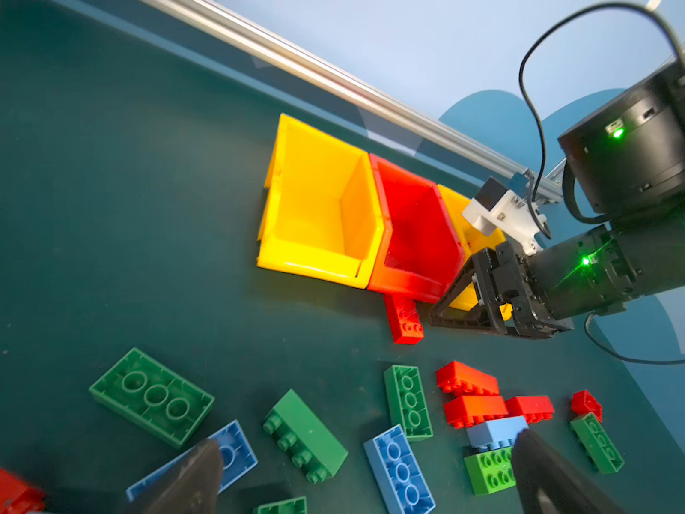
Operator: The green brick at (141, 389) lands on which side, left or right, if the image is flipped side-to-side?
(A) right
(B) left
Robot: A
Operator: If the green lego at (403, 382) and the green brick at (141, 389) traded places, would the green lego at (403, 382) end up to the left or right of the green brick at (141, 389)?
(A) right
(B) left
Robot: B
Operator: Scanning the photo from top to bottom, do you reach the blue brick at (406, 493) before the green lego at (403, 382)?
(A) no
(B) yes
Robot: A
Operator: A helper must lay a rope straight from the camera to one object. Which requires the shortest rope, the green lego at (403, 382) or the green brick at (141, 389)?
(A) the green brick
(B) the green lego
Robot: A
